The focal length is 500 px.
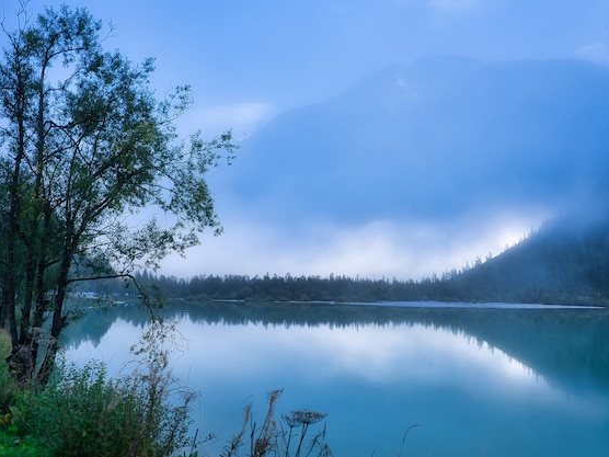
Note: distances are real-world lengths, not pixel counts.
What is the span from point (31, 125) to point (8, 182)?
5.04 feet

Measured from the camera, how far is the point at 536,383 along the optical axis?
2581cm

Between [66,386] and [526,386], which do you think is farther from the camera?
[526,386]

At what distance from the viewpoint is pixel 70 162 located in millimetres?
11664

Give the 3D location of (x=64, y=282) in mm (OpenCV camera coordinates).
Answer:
(-5555, 1241, 11508)

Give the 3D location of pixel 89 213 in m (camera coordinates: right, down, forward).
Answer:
(-4.93, -0.35, 11.40)

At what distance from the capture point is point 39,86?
11547 mm

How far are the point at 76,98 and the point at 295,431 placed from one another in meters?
10.2

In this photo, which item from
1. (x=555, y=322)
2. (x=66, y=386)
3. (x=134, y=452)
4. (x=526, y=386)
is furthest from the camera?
(x=555, y=322)

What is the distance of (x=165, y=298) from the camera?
12.3 meters

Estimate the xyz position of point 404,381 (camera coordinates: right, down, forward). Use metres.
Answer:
(4.96, 7.59, 24.66)

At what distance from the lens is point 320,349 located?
37343 mm

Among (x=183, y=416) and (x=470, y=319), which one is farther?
(x=470, y=319)

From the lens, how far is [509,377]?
89.8 feet

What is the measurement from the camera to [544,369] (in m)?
29.7

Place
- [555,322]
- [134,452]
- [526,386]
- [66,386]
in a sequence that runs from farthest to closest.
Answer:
[555,322], [526,386], [66,386], [134,452]

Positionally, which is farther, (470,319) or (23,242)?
(470,319)

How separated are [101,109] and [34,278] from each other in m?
4.28

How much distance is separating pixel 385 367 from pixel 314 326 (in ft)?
102

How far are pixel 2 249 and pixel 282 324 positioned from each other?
5019cm

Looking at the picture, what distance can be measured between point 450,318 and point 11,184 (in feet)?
240

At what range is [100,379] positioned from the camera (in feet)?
23.5

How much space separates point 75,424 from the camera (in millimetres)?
5719
